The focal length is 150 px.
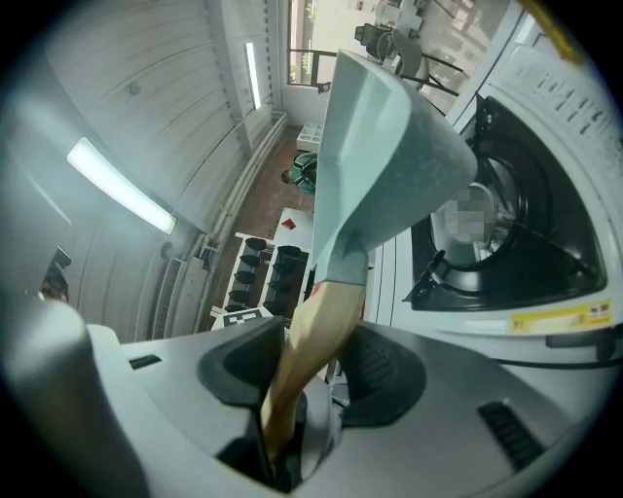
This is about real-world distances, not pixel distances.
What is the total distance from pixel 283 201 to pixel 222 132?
5.411 feet

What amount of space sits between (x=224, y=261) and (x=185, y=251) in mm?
641

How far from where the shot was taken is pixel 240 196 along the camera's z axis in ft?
7.96

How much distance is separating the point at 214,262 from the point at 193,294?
1.951 ft

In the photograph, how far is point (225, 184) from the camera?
92.97 inches

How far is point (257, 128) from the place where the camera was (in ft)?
8.94

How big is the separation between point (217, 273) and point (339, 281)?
2641mm

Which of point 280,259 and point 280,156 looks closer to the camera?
point 280,259

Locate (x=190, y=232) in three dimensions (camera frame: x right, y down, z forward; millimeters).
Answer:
(-1811, -220, 1815)

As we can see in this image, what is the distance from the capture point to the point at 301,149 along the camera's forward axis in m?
2.98

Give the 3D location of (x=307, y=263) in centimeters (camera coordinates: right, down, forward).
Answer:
(-6.4, 19.6, 185.1)

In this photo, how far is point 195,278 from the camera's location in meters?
1.74

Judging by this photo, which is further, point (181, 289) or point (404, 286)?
point (181, 289)

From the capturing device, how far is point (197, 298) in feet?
5.93

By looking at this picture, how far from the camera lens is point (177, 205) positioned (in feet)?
4.43

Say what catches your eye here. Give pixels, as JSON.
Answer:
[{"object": "burner", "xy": [496, 229]}]

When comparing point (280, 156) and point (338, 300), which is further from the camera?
point (280, 156)

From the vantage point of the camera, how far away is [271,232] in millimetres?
2481
